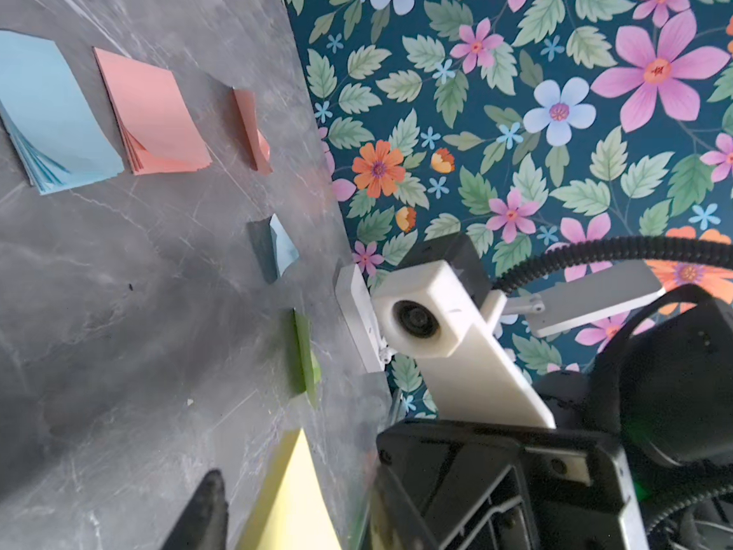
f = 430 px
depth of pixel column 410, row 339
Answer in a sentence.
I'd estimate 18.4 cm.

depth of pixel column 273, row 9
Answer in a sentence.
I'd estimate 57.2 cm.

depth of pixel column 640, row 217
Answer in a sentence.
I'd estimate 66.9 cm.

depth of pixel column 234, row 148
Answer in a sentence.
I'd estimate 38.3 cm.

